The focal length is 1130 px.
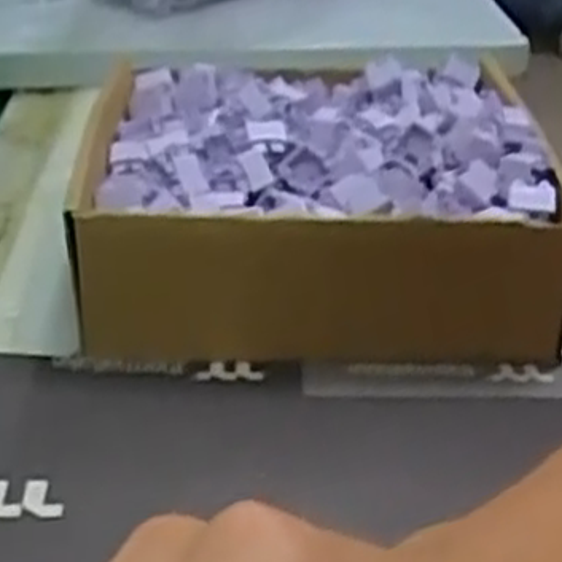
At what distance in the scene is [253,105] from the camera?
1.852 ft

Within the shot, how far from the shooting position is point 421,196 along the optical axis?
0.48 m

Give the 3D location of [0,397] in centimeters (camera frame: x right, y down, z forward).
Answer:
(-10.7, 4.4, 43.8)

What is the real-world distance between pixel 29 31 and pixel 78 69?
10.7cm

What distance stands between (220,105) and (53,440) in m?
0.22

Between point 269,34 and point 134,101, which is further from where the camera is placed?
point 269,34

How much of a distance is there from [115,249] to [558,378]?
188 mm

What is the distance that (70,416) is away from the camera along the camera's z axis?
16.90 inches

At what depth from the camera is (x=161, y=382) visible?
1.494 ft

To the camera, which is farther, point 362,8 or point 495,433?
point 362,8

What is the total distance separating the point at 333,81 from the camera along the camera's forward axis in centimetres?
60.4

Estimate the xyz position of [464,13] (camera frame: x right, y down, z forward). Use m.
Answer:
(0.197, -0.288, 1.197)

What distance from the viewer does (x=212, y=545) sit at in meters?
0.18

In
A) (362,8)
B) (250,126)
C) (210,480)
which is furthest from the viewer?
(362,8)

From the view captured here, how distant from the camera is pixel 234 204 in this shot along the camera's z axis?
1.696 ft

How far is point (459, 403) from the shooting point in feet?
1.47

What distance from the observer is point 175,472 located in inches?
15.88

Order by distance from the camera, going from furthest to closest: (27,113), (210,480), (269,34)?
(269,34), (27,113), (210,480)

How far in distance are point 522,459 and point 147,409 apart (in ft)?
0.48

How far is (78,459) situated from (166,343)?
67 mm

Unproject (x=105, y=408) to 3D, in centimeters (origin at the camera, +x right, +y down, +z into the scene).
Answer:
(-6.6, 4.8, 43.6)

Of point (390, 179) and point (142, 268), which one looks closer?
point (142, 268)

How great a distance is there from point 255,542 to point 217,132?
39.2 cm
